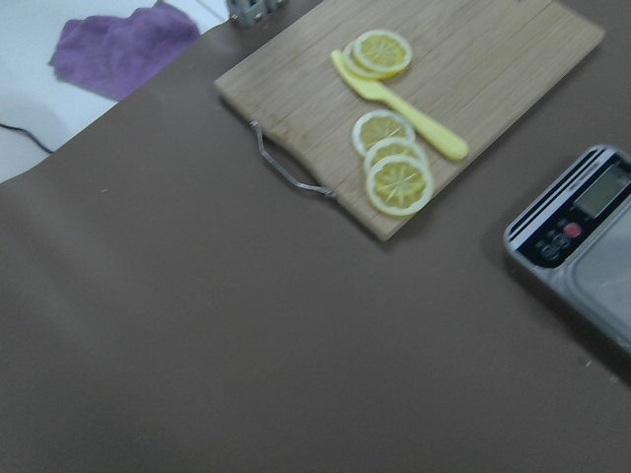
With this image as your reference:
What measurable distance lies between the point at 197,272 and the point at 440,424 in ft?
0.83

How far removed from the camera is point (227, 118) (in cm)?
45.9

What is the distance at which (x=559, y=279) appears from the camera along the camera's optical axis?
36.8 cm

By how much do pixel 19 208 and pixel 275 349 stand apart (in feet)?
0.99

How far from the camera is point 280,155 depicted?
0.44 metres

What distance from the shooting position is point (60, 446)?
1.366 feet

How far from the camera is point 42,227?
1.510 ft

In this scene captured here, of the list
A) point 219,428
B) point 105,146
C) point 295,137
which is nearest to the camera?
point 219,428

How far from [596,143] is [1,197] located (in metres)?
0.58

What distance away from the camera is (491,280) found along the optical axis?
15.66 inches

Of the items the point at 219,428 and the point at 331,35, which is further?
the point at 331,35

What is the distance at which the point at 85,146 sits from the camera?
1.551 feet

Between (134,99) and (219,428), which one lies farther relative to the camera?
(134,99)

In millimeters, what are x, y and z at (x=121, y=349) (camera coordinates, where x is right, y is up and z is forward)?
(-181, -103, 427)

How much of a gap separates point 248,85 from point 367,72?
118 mm

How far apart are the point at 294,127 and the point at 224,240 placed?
5.03 inches

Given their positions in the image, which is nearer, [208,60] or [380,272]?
[380,272]

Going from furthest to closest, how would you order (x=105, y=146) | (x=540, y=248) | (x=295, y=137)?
(x=105, y=146), (x=295, y=137), (x=540, y=248)

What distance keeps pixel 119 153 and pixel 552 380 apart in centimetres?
45.3

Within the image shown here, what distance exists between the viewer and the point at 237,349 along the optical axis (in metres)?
0.41

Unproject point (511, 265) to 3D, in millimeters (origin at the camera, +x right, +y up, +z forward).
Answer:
(169, -23, 398)

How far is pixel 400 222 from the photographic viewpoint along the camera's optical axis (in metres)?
0.41

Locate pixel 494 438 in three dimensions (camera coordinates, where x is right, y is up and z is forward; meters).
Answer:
(0.146, -0.163, 0.374)
